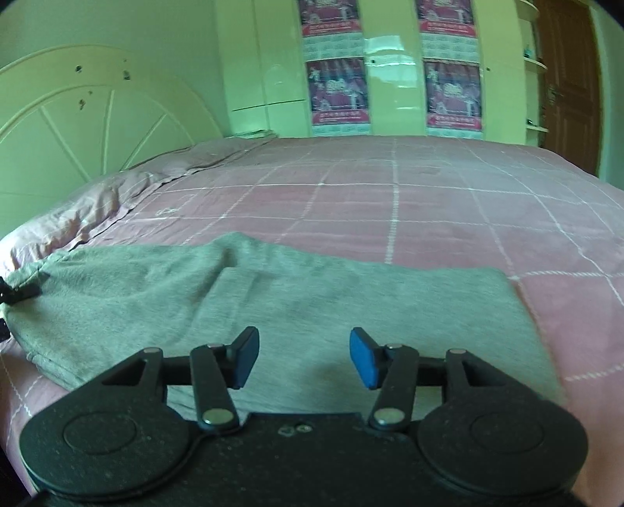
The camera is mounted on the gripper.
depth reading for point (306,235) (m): 0.400
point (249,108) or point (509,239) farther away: point (249,108)
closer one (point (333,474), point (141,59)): point (333,474)
